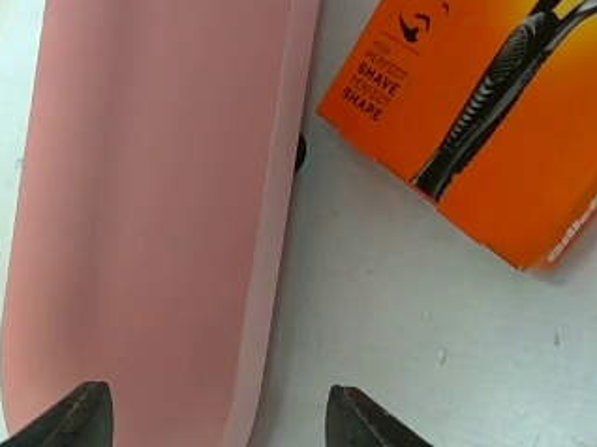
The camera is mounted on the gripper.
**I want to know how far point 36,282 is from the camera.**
Its depth is about 36.9 cm.

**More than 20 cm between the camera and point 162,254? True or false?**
True.

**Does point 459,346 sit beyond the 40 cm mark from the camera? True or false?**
False.

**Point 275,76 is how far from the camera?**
I'd estimate 28.5 cm.

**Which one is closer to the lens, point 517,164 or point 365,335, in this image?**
The closer one is point 517,164.

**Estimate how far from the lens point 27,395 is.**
Around 36.1 cm.

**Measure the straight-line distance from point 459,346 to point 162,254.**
About 12.9 cm, straight-line.

